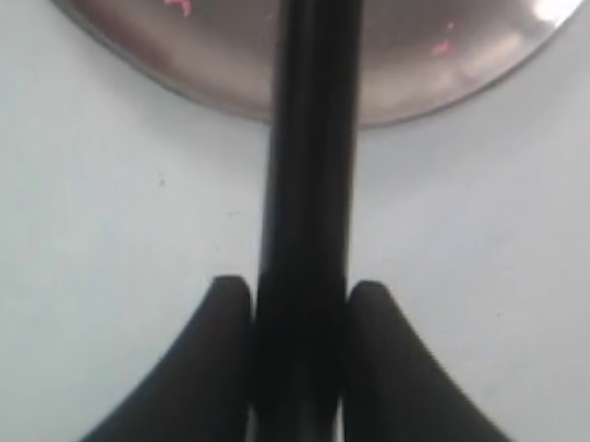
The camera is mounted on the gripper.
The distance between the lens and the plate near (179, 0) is 28.1 cm.
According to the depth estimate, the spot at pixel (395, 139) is 32.1 cm from the camera.
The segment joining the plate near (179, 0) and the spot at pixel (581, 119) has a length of 18.9 cm.
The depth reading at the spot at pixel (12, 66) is 27.5 cm.
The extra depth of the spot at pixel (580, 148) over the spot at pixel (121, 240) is 4.6 cm.
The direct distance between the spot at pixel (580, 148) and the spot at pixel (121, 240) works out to 21.0 cm.
